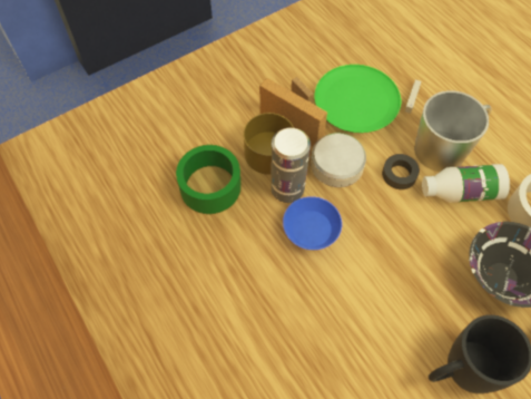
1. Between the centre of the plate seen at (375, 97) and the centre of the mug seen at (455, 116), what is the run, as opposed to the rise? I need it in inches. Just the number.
6.4
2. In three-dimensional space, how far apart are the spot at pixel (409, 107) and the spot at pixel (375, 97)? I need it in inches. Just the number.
2.4
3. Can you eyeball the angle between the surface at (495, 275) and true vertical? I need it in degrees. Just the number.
89
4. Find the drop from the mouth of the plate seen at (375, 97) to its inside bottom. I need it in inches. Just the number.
0.4
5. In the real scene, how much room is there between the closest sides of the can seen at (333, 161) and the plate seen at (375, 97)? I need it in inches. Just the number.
0.8
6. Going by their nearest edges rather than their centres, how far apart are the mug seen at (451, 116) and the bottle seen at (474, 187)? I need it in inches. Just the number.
0.3
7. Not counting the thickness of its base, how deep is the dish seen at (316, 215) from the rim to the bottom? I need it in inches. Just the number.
0.8
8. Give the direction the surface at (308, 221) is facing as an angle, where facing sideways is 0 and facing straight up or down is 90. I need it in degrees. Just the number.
90
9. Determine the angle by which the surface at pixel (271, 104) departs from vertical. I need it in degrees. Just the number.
0
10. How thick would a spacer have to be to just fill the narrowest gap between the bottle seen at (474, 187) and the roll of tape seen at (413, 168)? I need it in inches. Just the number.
0.4
